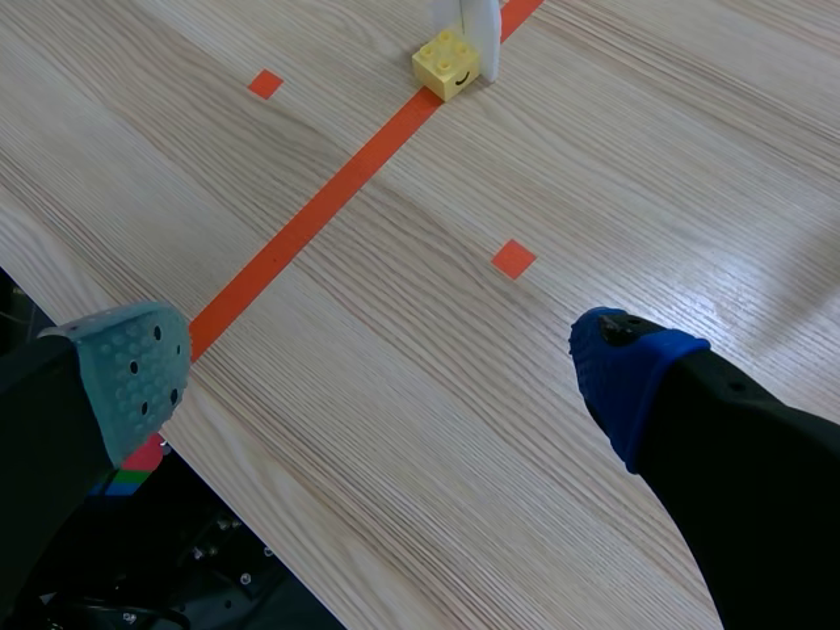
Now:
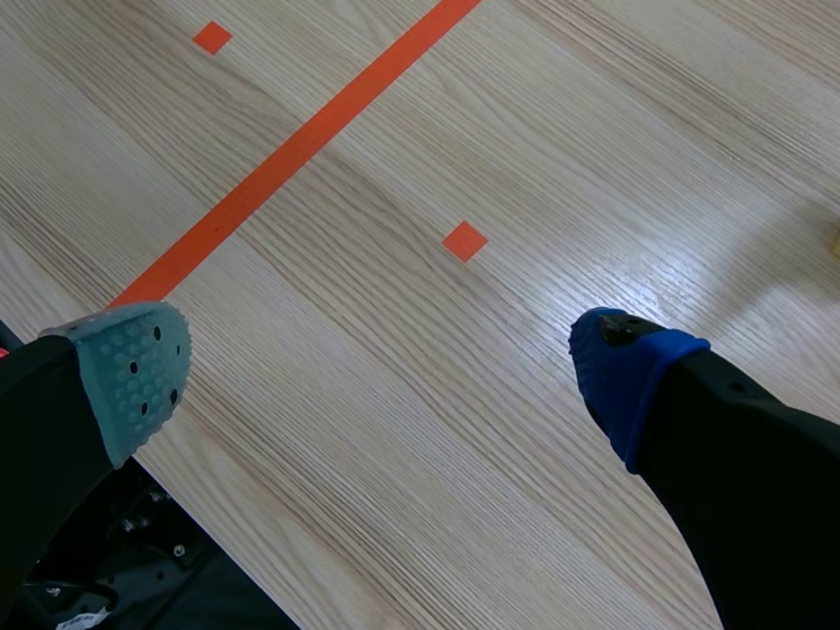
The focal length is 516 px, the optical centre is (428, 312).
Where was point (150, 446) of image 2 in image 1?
[218, 469]
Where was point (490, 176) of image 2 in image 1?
[535, 194]
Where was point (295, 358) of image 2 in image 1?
[353, 381]
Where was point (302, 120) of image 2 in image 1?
[351, 153]
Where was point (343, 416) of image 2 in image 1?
[401, 436]
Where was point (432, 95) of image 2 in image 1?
[474, 120]
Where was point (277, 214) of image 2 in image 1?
[331, 243]
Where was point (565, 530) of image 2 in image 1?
[633, 548]
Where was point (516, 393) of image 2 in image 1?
[574, 407]
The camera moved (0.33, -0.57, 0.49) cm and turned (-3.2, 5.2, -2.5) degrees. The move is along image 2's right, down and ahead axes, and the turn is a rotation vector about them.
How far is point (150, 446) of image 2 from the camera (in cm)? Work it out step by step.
Same point in image 1: (218, 469)
Lens distortion: small
Corrected for the turn = (218, 469) rotated by (3.2, -5.2, 2.5) degrees = (159, 433)
Disparity in y = 433 - 446 = -13 px
Pixels from centre = 433 - 312 = 121 px
Depth = (focal length * move down - pixels from centre * move ahead) / disparity = (516 * (-0.57) - 121 * 0.49) / (-13) = (-294.12 - 59.29) / (-13) = -353.41 / (-13) = 27.2 cm
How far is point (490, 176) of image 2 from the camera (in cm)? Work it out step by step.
Same point in image 1: (535, 194)
Lens distortion: small
Corrected for the turn = (535, 194) rotated by (3.2, -5.2, 2.5) degrees = (494, 169)
Disparity in y = 169 - 176 = -7 px, too small to triangulate
Depth: about 31.9 cm
